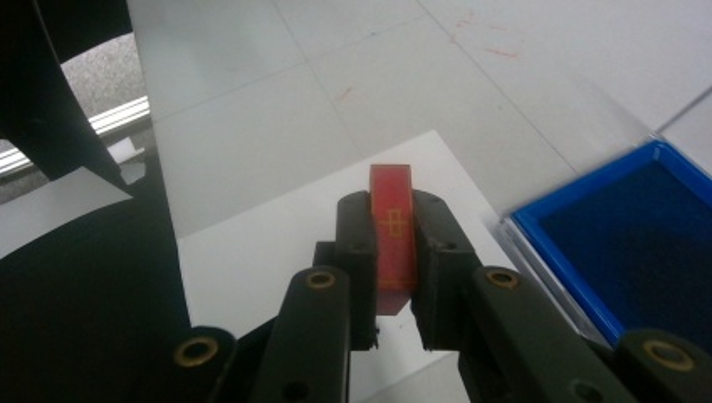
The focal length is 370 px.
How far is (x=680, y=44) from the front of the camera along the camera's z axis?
216mm

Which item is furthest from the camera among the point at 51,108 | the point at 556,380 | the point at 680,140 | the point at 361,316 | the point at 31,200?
the point at 51,108

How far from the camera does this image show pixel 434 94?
21.7 centimetres

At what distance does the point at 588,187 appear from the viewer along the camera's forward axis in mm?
160

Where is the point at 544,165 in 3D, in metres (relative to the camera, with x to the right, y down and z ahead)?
(0.097, -0.018, 0.187)

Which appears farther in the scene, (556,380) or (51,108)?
(51,108)

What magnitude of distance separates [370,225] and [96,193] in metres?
0.263

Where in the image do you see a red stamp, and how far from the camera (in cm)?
(395, 227), 9.2 cm

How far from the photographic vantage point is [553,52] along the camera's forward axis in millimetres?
223

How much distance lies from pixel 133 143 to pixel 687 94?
1210 mm

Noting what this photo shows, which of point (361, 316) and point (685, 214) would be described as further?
point (685, 214)

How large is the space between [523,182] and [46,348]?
0.786 feet

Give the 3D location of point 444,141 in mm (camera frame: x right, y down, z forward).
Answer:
(49, -32, 200)

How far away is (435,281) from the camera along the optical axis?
0.247 feet

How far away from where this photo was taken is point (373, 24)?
252 millimetres

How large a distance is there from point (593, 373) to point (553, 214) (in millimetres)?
122

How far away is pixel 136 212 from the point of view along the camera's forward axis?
20.7 centimetres

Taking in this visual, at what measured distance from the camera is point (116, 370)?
160 millimetres
